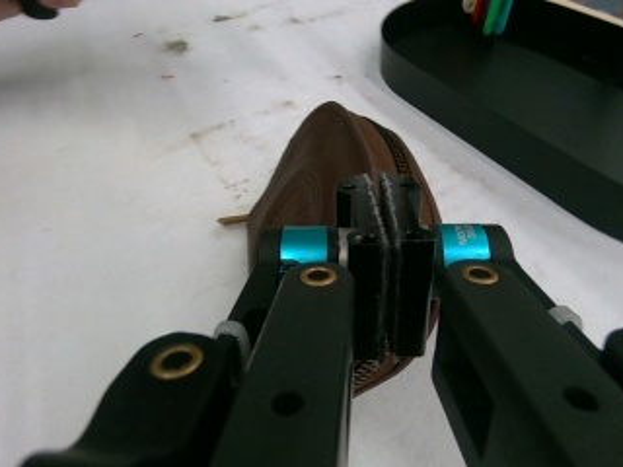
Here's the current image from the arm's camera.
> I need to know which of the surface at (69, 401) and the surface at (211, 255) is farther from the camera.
the surface at (211, 255)
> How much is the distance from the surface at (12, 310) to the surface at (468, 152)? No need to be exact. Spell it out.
ten inches
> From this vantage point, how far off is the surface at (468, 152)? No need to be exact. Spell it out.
ten inches
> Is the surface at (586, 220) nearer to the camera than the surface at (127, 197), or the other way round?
the surface at (586, 220)
